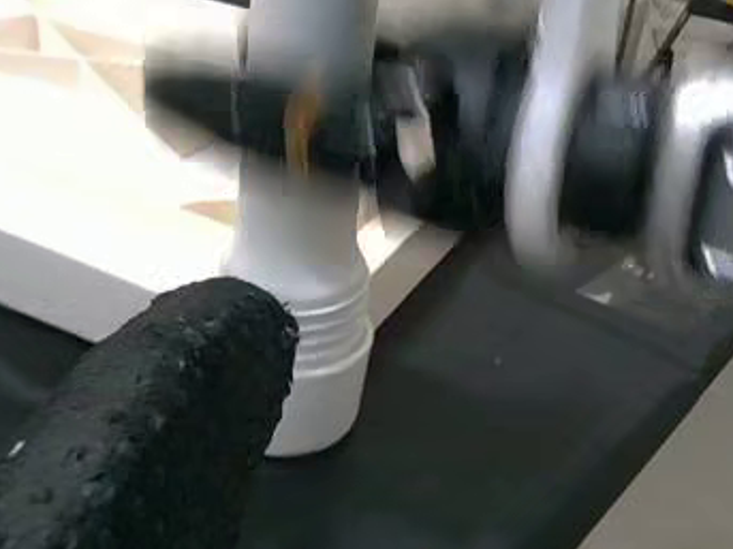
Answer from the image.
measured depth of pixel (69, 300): 33.6 cm
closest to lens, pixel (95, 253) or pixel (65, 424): pixel (65, 424)
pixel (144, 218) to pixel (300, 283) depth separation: 8.9 cm
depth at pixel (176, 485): 7.2 cm
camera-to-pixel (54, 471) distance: 6.6 cm
